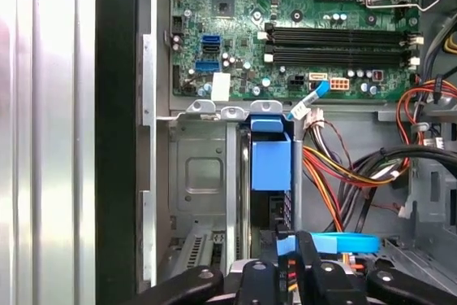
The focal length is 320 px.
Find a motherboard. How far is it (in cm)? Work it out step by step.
Location: (271, 12)
Edges: (171, 10), (419, 11)
Size in pixels = sqrt((419 - 171)^2 + (11 - 10)^2) = 248 px
True size ≈ 24.9 cm
Distance from the camera = focal length * true size / size in pixels = 320 * 24.9 / 248 = 32.1 cm
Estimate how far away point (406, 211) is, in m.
0.287
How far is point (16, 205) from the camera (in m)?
0.319
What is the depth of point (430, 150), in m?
0.260
